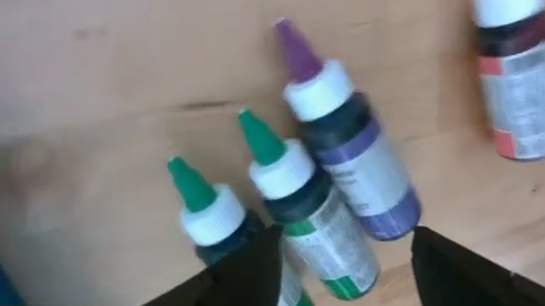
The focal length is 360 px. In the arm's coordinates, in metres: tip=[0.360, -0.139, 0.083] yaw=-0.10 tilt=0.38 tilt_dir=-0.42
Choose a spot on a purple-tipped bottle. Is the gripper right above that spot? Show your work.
Purple-tipped bottle: at (348, 153)
Going straight down, the gripper lands at: (288, 166)
Offset right in the image: about 0.028 m
Offset up in the image: about 0.004 m
Image right, in the arm's axes = (cos(yaw), sin(yaw)) = (cos(-0.10), sin(-0.10)) = (0.995, -0.100)
Image up, in the arm's axes = (-sin(yaw), cos(yaw)) = (0.100, 0.995)
Move = offset right * image right + offset up * image up = 0.028 * (0.995, -0.100) + 0.004 * (0.100, 0.995) = (0.028, 0.001) m
Goal = tip + move = (0.360, -0.139) + (0.028, 0.001) = (0.388, -0.138) m
Distance to move = sqrt(0.028^2 + 0.001^2) = 0.028 m
Lined up (within 0.02 m)? 0.028 >= 0.02, so no
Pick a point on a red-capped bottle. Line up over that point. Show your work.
Red-capped bottle: at (520, 75)
Going straight down, the gripper lands at: (288, 166)
Offset right in the image: about 0.122 m
Offset up in the image: about 0.031 m
Image right, in the arm's axes = (cos(yaw), sin(yaw)) = (cos(-0.10), sin(-0.10)) = (0.995, -0.100)
Image up, in the arm's axes = (-sin(yaw), cos(yaw)) = (0.100, 0.995)
Move = offset right * image right + offset up * image up = 0.122 * (0.995, -0.100) + 0.031 * (0.100, 0.995) = (0.124, 0.019) m
Goal = tip + move = (0.360, -0.139) + (0.124, 0.019) = (0.484, -0.120) m
Distance to move = sqrt(0.124^2 + 0.019^2) = 0.125 m
Lined up before moving (within 0.02 m)? 0.125 >= 0.02, so no
